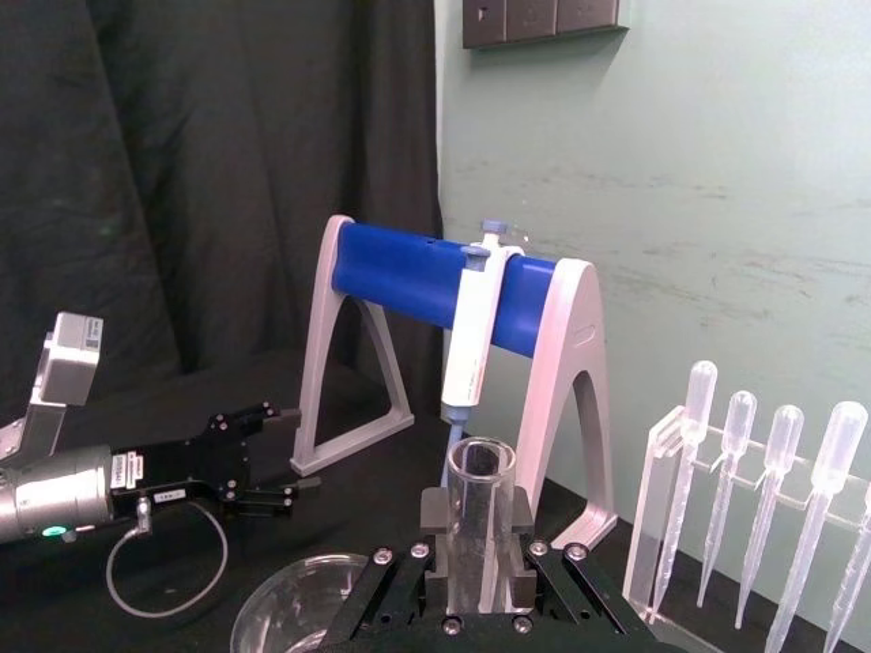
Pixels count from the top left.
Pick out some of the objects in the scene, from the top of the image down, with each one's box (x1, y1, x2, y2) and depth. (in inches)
- black curtain: [0, 0, 441, 424], 29.9 in
- blue white pipette stand: [290, 215, 617, 547], 14.5 in
- white pipette: [652, 361, 717, 614], 12.8 in
- white pipette: [697, 390, 757, 607], 11.9 in
- white pipette: [765, 401, 868, 653], 10.5 in
- white pipette: [735, 405, 804, 629], 11.2 in
- clear acrylic rack: [623, 405, 870, 653], 10.8 in
- clear glass beaker: [230, 554, 367, 653], 12.6 in

